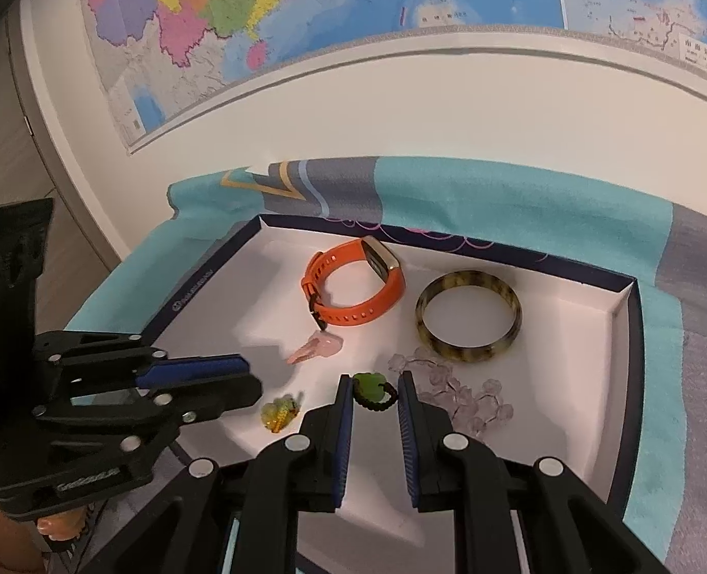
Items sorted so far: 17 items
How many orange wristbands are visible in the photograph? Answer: One orange wristband
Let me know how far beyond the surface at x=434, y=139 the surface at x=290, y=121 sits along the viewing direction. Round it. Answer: Roughly 0.06m farther from the camera.
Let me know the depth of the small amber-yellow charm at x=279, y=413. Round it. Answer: About 0.15m from the camera.
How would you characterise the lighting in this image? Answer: The lighting is soft and somewhat dim, with gentle shadows inside the box.
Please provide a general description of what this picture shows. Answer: A black gripper holds a small green item with a dark band above a shallow white box containing an orange wristband, a mottled bangle, a pale beaded item and other small objects, with a map on the wall behind.
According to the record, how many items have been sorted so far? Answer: The record states that 17 items have been sorted so far.
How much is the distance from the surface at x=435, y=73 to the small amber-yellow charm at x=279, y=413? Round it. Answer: About 0.25m apart.
